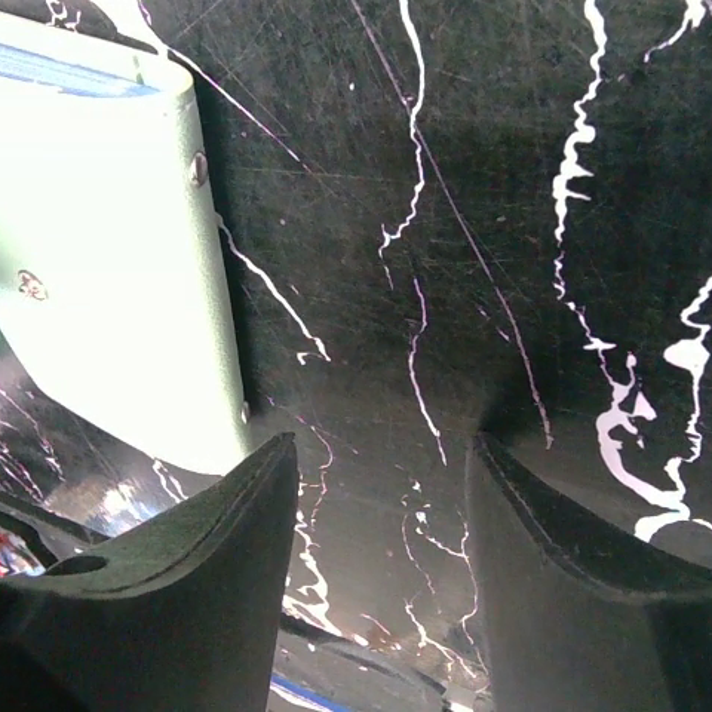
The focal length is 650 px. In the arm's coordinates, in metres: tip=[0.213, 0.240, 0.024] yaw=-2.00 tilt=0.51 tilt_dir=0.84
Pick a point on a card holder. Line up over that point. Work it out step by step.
Card holder: at (61, 174)
Where the gripper would land: (379, 404)
Offset right in the picture: about -0.059 m
Offset up in the picture: about 0.057 m
Picture right, in the arm's axes = (cos(yaw), sin(yaw)) = (cos(-2.00), sin(-2.00)) = (-0.416, -0.909)
Picture up, in the arm's axes = (-sin(yaw), cos(yaw)) = (0.909, -0.416)
Move = offset right * picture right + offset up * picture up = -0.059 * (-0.416, -0.909) + 0.057 * (0.909, -0.416) = (0.076, 0.030) m
New position = tip + move = (0.213, 0.240) + (0.076, 0.030) = (0.289, 0.270) m
Distance to move = sqrt(0.076^2 + 0.030^2) = 0.082 m
Lined up already (within 0.02 m)? 0.082 >= 0.02, so no
